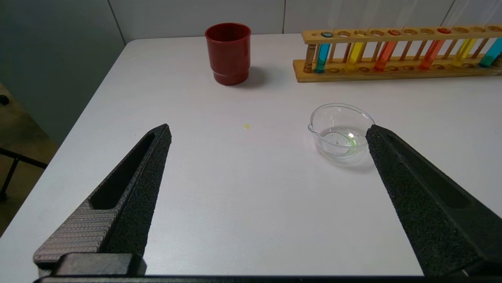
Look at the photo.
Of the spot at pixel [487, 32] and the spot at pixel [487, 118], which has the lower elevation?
spot at pixel [487, 118]
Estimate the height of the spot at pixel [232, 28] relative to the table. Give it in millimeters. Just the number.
76
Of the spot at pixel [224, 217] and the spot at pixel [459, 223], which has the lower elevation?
spot at pixel [224, 217]
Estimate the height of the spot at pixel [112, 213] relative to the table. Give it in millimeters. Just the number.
217
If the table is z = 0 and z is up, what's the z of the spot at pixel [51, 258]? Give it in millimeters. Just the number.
221
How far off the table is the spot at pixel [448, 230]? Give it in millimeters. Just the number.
215
